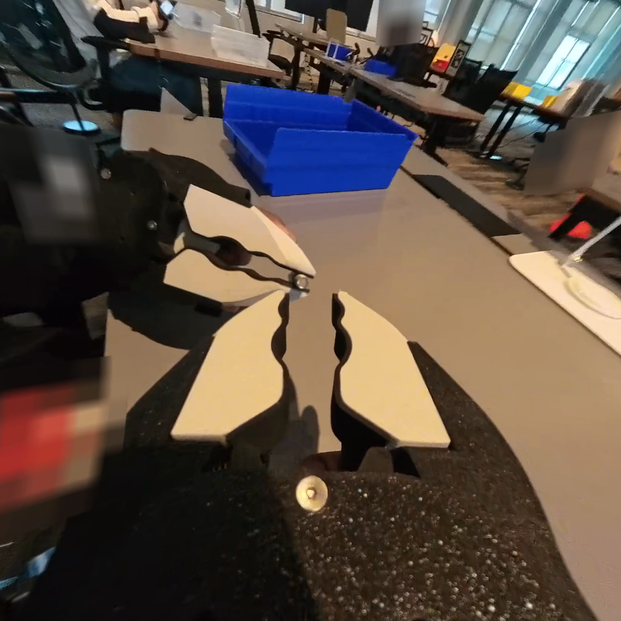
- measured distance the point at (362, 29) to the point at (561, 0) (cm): 366.6
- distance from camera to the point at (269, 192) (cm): 42.8
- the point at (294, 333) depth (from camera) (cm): 26.1
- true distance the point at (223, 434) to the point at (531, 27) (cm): 841.3
